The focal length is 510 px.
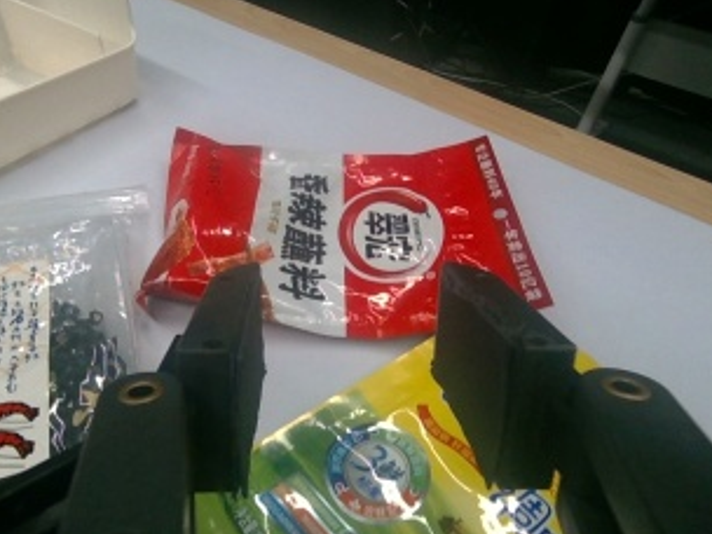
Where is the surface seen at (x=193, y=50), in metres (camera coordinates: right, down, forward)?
(-0.158, -0.210, 0.477)

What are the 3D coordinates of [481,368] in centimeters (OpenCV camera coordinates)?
(2.0, 1.6, 8.3)

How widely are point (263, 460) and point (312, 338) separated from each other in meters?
0.076

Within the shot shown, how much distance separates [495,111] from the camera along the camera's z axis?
1.620ft

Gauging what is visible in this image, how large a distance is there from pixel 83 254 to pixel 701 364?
0.339 meters

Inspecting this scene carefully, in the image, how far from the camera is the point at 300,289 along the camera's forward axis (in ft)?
0.923

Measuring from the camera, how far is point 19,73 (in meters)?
0.409

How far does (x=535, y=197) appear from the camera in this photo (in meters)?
0.373

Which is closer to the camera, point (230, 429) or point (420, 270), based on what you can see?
point (230, 429)

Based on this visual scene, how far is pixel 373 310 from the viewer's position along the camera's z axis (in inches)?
10.79

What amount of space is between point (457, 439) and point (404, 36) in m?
1.788

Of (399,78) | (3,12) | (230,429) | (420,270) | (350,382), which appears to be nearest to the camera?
(230,429)

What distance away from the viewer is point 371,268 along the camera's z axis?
0.967 feet

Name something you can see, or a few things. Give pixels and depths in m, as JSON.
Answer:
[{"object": "yellow-green packet", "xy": [361, 474], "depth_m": 0.202}, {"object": "red packet", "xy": [361, 247], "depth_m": 0.307}]

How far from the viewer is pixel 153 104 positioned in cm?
40.4

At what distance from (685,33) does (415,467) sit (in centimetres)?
175.7

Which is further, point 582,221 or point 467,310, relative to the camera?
point 582,221

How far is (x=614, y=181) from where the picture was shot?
42.9cm
